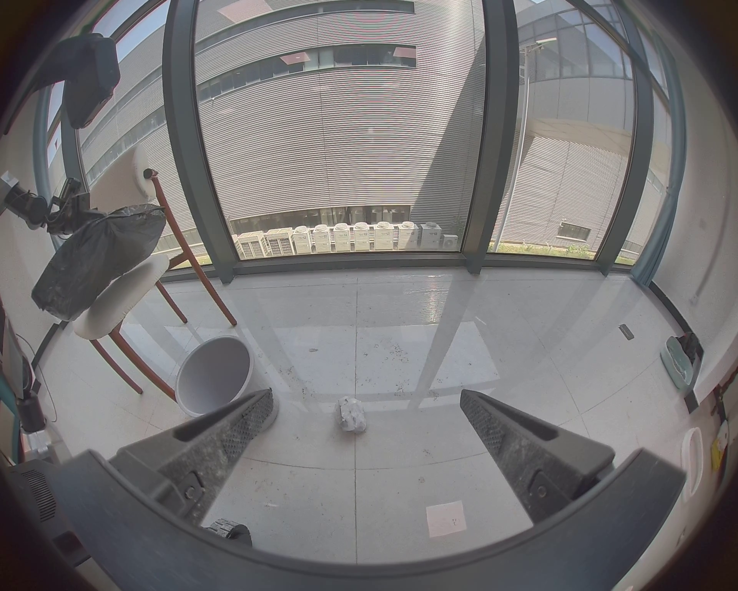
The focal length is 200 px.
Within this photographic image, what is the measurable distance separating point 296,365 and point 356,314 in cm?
30.9

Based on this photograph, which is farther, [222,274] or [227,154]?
[222,274]

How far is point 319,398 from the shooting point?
56.5 centimetres

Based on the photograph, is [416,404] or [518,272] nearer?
[416,404]

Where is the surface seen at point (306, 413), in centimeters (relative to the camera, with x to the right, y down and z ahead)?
(-18.2, 34.9, 53.0)

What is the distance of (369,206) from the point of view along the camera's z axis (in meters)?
0.95

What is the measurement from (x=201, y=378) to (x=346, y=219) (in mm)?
916

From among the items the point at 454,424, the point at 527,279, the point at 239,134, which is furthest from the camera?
the point at 527,279

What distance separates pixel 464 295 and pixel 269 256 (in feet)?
3.60

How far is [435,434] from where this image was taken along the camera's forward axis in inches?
18.33

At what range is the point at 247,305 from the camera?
0.89 m

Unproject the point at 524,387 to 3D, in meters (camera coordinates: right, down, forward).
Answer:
(0.536, 0.307, 0.526)

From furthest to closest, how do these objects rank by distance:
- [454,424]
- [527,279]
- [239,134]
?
[527,279] → [239,134] → [454,424]

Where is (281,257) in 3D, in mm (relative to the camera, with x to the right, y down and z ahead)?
(-505, -233, 1105)

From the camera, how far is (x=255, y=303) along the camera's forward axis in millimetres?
897

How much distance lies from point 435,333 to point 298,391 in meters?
0.53

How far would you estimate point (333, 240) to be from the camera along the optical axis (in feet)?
3.47

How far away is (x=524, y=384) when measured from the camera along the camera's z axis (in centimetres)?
53.5

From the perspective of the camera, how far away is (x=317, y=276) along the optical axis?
103.1cm

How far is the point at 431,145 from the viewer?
75.7cm

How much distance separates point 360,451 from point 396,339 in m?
0.39

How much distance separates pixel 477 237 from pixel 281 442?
3.899ft

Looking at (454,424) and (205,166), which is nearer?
(454,424)
